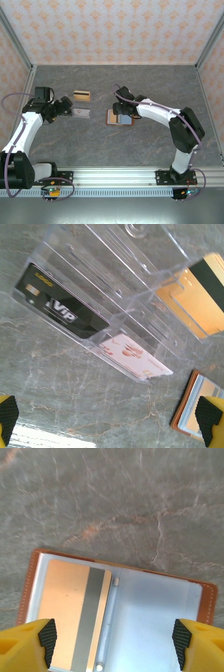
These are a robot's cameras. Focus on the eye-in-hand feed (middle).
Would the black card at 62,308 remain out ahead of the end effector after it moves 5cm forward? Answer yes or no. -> Yes
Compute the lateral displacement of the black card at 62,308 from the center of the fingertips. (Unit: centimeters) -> Left: 4.3cm
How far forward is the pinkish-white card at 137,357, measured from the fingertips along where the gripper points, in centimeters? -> 11.1cm
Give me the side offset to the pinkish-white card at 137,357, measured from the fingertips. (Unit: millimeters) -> Right: 35mm
